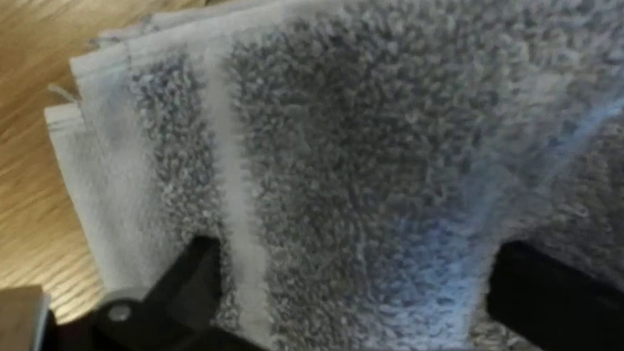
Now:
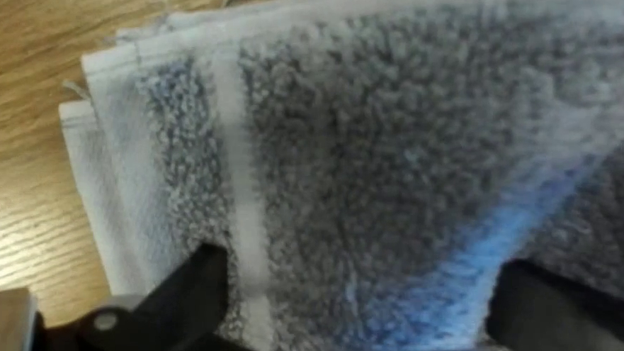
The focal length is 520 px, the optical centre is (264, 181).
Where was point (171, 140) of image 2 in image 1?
moved
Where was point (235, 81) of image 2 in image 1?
moved
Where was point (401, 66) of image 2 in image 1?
moved
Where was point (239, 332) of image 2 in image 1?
on the gripper
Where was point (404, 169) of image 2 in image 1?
moved
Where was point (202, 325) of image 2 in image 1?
on the gripper
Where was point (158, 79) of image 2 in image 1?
moved
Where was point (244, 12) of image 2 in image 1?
moved
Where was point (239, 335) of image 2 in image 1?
on the gripper
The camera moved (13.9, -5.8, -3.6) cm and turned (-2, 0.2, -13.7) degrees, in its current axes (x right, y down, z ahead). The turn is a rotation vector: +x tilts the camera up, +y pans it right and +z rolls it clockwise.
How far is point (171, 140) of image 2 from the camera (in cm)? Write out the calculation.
In image 1: it moved, so can't triangulate
Depth by eye ≈ 14.7 cm
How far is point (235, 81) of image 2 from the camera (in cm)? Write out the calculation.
In image 1: it moved, so can't triangulate
Depth by eye ≈ 13.8 cm
